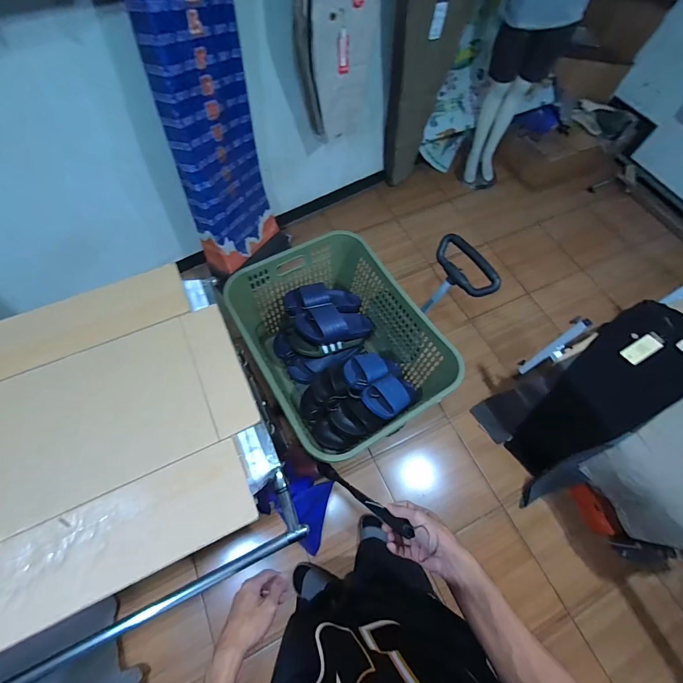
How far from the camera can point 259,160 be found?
1.69 metres

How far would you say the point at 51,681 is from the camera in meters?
0.86

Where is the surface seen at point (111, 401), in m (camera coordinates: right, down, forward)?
(-0.389, 0.102, 0.575)

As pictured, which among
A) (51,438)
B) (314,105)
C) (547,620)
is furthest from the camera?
(314,105)

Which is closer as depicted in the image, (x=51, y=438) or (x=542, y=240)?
(x=51, y=438)

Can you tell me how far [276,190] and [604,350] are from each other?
1.66 m

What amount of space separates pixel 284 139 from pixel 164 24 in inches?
27.96

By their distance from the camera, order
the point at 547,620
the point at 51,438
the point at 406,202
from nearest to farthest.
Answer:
the point at 51,438 < the point at 547,620 < the point at 406,202

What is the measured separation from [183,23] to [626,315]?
6.008 ft

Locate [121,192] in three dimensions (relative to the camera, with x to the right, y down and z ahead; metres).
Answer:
(-1.069, -0.722, 1.646)

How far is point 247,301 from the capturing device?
38.05 inches

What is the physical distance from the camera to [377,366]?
0.91 m

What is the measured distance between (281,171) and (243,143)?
0.985ft

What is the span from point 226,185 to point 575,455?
5.686 ft

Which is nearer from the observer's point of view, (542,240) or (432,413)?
(432,413)

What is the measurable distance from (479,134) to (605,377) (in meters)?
1.68

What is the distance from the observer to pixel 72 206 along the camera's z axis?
161.6 centimetres

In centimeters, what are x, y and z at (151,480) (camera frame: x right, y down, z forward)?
(-29.2, 21.4, 52.1)

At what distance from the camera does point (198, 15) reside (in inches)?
43.51

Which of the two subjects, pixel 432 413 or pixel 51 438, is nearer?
pixel 51 438

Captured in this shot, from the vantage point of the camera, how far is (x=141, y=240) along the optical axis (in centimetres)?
181.6

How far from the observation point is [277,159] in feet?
5.73

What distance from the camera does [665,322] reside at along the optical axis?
3.908 ft
